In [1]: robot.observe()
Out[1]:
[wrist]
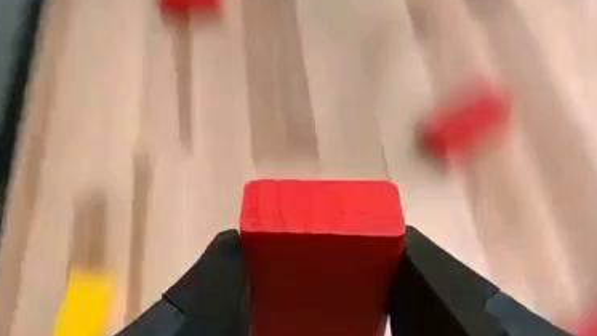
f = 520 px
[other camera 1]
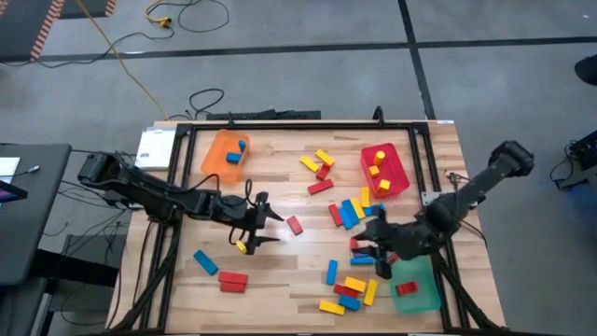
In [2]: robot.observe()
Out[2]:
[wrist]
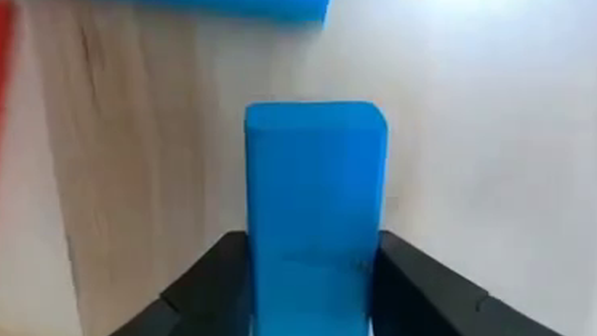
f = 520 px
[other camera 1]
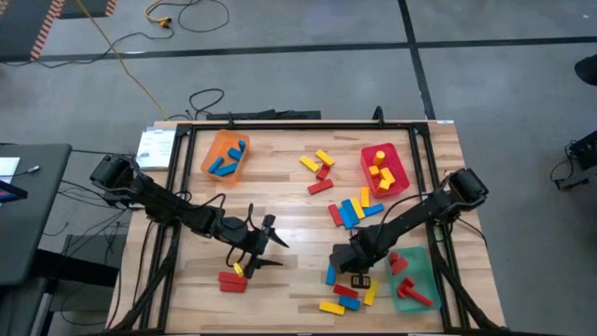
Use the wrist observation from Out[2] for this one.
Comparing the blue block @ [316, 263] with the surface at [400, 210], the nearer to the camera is the blue block @ [316, 263].
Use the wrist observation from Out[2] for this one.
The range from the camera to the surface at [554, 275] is 5 in.
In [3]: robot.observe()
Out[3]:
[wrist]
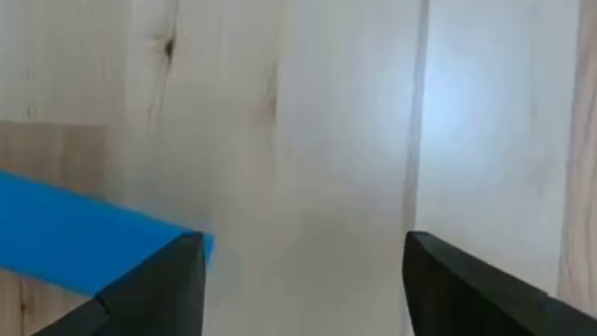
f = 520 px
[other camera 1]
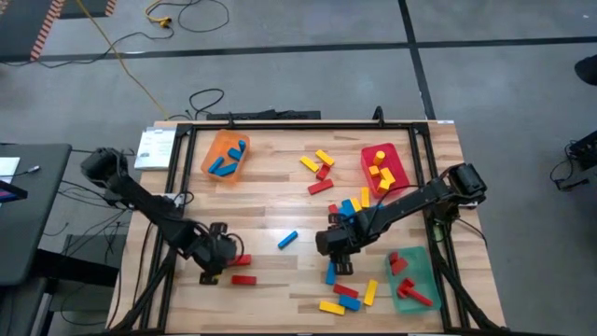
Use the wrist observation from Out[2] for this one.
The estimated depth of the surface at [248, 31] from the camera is 5 in.
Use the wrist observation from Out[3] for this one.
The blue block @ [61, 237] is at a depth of 6 in.
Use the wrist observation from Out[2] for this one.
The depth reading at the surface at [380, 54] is 5 in.
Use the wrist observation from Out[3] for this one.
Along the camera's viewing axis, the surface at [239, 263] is 6 in out.
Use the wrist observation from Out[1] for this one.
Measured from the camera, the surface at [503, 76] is 15 in away.
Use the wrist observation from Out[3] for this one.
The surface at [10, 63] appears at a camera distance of 6 in.
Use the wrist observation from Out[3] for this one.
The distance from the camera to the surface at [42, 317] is 6 in.
